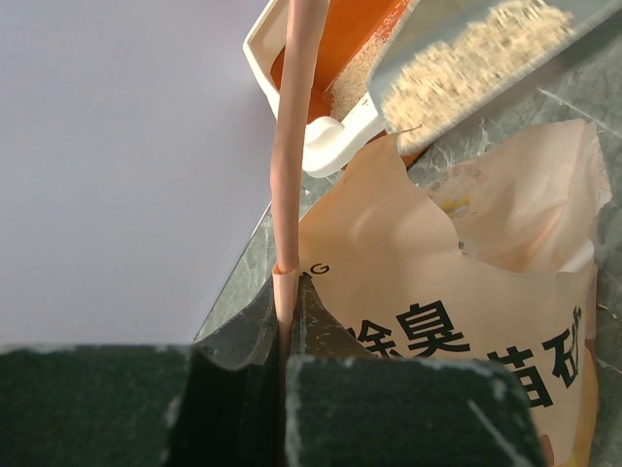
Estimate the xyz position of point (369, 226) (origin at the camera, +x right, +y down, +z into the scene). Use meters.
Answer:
(0.021, -0.003, 0.130)

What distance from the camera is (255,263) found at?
0.653 meters

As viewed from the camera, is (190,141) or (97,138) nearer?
(97,138)

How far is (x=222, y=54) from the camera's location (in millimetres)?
607

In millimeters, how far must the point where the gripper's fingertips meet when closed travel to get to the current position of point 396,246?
42

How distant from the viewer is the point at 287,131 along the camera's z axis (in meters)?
0.084

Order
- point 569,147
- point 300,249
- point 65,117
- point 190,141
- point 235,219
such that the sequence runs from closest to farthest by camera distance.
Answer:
point 300,249, point 569,147, point 65,117, point 190,141, point 235,219

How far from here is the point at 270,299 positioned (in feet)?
0.366

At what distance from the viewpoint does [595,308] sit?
0.828ft

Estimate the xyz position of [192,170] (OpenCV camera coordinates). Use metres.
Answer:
(-0.200, -0.112, 0.650)

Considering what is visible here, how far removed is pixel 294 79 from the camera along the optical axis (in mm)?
78

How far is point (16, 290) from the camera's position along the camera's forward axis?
0.586 meters

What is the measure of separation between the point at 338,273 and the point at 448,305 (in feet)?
0.134

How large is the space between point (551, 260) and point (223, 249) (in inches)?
24.30

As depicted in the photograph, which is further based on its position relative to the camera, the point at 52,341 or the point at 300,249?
the point at 52,341

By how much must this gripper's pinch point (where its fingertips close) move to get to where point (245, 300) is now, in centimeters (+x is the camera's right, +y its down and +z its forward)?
(-10.0, 8.8, 47.7)

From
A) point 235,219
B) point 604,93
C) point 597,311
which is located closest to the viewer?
point 597,311

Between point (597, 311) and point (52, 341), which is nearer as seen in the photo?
point (597, 311)

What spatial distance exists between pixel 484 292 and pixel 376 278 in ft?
0.129

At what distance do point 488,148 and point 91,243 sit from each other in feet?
1.941

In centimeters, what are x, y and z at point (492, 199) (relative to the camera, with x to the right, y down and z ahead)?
(8.8, -1.7, 18.3)

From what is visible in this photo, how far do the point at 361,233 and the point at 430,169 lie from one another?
0.321m

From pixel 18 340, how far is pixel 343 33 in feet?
2.413

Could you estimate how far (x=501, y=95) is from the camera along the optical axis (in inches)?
15.10

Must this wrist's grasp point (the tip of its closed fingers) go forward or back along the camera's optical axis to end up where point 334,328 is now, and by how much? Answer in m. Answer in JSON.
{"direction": "back", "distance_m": 0.059}

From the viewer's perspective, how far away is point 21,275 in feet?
1.914

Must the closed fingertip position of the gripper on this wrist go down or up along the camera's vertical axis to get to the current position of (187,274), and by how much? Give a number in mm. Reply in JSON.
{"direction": "down", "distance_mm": 55}
